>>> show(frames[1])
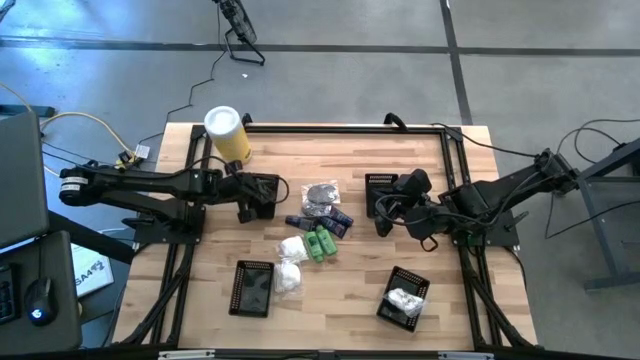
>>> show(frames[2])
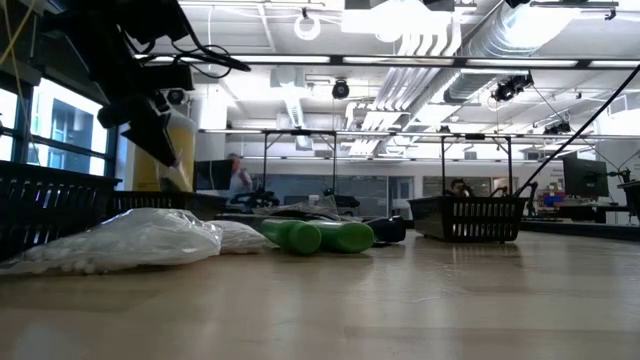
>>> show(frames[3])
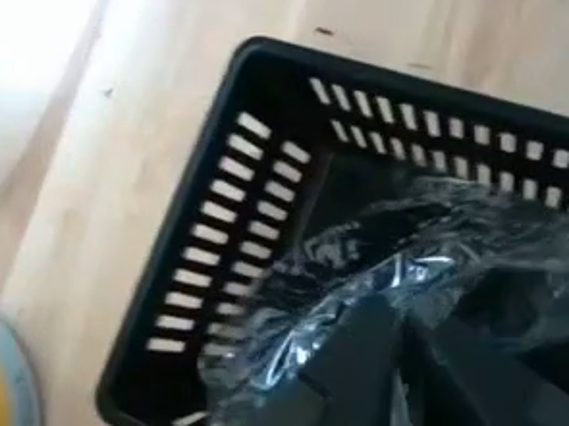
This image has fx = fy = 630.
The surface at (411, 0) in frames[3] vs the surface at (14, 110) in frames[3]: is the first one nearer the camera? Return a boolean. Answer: true
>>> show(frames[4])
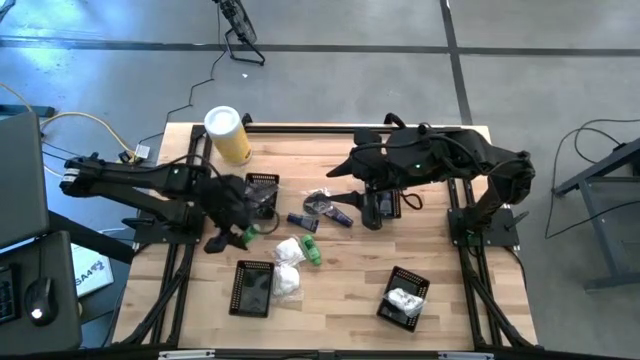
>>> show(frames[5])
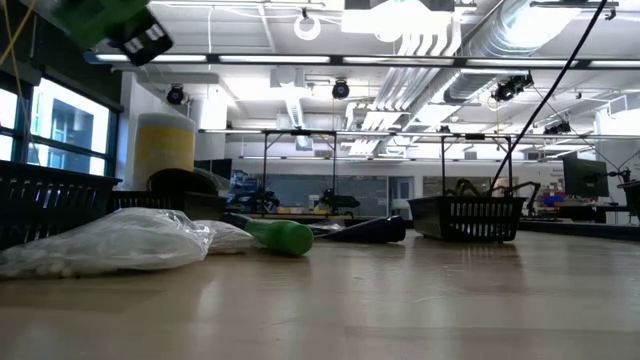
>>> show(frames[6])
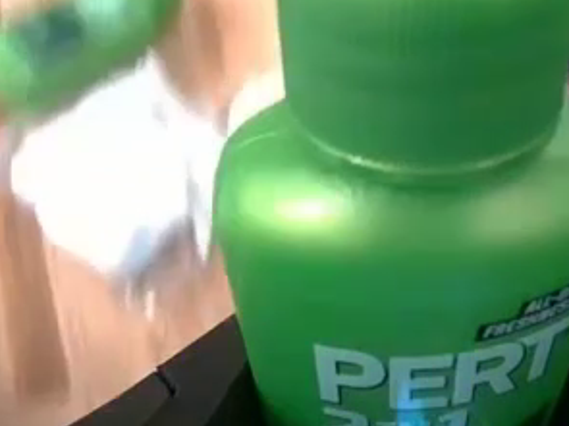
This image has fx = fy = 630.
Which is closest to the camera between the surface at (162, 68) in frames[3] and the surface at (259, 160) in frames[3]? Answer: the surface at (259, 160) in frames[3]
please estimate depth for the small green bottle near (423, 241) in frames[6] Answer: approximately 54mm
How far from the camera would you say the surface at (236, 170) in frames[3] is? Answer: approximately 200mm
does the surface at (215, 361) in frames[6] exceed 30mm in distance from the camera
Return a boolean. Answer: true
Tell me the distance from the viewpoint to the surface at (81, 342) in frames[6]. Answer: approximately 273mm
